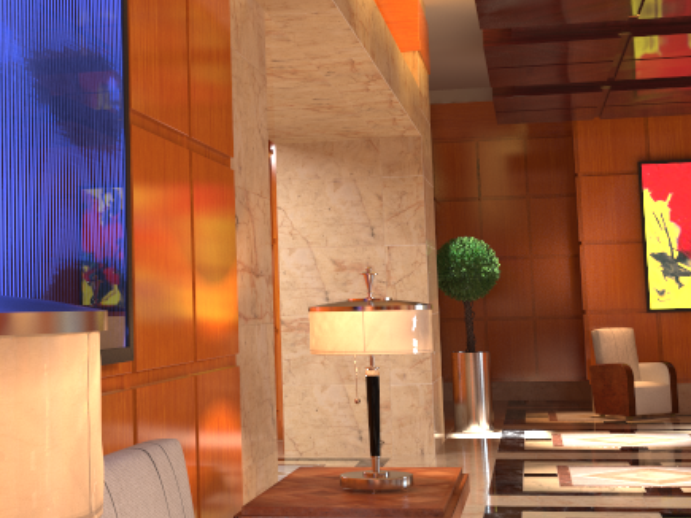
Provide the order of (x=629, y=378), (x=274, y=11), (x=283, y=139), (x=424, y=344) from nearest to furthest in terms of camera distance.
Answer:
(x=424, y=344) < (x=274, y=11) < (x=283, y=139) < (x=629, y=378)

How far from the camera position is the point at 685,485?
1019 centimetres

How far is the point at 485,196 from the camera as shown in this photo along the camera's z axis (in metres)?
19.2

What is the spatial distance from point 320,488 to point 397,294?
23.4ft

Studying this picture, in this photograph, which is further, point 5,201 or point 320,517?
point 320,517

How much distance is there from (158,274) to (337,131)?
7.43 meters

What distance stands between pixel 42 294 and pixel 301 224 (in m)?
9.31

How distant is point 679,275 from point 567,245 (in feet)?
8.42

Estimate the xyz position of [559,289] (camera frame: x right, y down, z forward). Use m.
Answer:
(2.79, 0.38, 19.07)

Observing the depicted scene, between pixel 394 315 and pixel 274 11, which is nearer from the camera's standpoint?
pixel 394 315

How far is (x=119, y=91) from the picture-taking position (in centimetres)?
395

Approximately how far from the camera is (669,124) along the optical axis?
16814mm

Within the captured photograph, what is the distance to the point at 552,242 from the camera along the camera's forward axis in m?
19.1

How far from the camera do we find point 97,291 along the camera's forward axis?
12.1 ft

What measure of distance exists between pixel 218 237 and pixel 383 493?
1.14 metres

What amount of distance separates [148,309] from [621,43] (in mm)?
7868

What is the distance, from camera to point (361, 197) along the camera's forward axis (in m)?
12.5

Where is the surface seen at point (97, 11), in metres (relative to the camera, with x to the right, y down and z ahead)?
(-0.67, -0.67, 3.75)

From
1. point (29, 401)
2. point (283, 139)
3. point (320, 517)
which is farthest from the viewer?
point (283, 139)

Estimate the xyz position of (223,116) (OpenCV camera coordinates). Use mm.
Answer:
(-489, -569, 5610)

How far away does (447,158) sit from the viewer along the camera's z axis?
63.3ft

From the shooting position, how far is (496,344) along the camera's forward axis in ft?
62.9

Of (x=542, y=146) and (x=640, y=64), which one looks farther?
(x=542, y=146)
